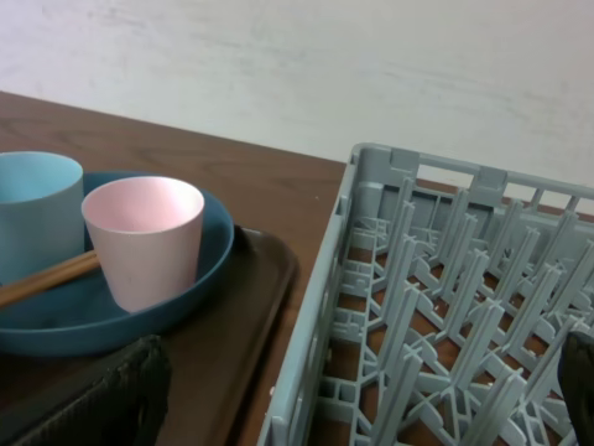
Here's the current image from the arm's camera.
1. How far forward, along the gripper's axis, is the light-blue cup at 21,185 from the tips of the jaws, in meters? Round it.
0.21 meters
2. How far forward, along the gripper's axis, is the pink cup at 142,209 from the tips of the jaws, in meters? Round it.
0.21 meters
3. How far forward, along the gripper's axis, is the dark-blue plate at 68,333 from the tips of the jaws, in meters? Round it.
0.10 meters
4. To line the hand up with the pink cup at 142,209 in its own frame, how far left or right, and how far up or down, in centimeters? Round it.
left: 16 centimeters, then down: 5 centimeters
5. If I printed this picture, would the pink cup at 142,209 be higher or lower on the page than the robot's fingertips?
higher
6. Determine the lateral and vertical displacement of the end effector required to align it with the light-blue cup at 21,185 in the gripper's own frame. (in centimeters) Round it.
left: 25 centimeters, then down: 3 centimeters
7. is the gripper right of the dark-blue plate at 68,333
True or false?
true
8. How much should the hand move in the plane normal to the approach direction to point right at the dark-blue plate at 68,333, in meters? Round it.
left: 0.16 meters, then down: 0.08 meters
